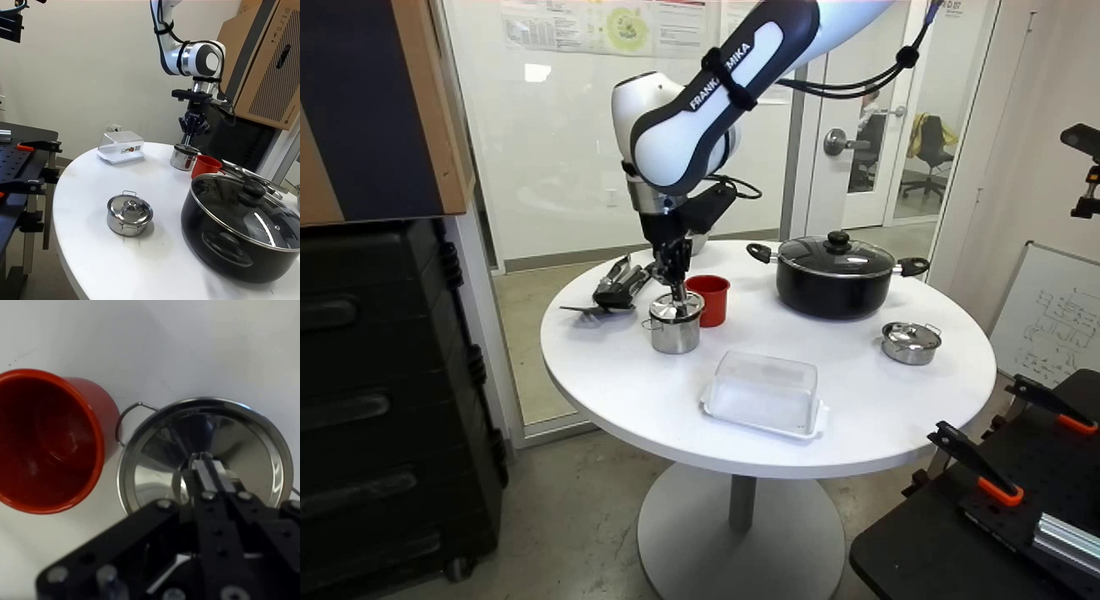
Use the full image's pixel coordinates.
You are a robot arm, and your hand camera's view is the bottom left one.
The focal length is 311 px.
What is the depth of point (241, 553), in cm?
8.9
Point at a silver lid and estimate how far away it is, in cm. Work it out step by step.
Location: (241, 441)
Endpoints: (119, 458), (289, 449)
Apparent span = √((289 − 119)² + (458 − 449)²) = 170 px
Actual span ≈ 9.6 cm
Distance from the camera = focal length × actual span / apparent span = 311 × 9.6 / 170 = 17.6 cm
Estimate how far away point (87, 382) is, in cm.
23.3
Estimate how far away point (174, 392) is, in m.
0.25
